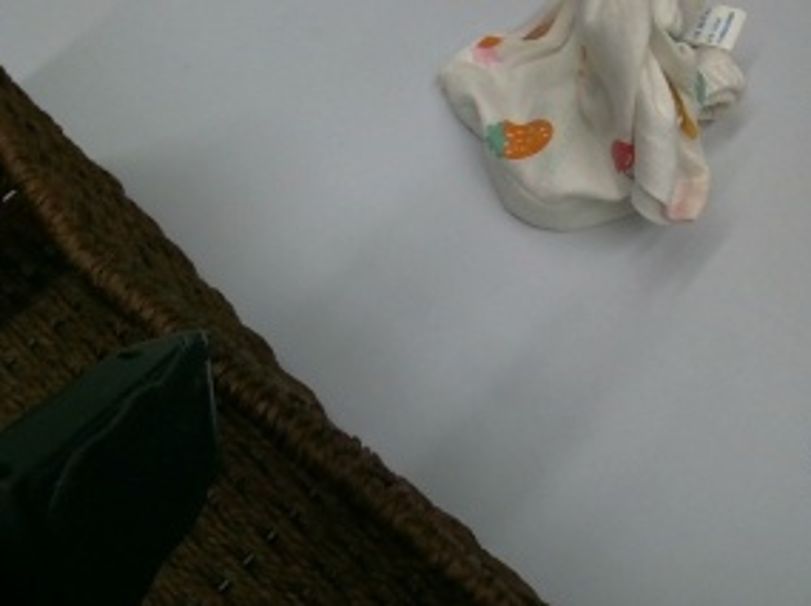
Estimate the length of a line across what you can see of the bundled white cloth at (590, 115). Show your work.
Real size ≈ 11.4 cm
Opposite edges: (459, 115), (718, 115)
Size in the image = 718 − 459 = 259 px
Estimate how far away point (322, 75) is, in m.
0.290
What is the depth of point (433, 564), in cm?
11.3
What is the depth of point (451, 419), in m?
0.238
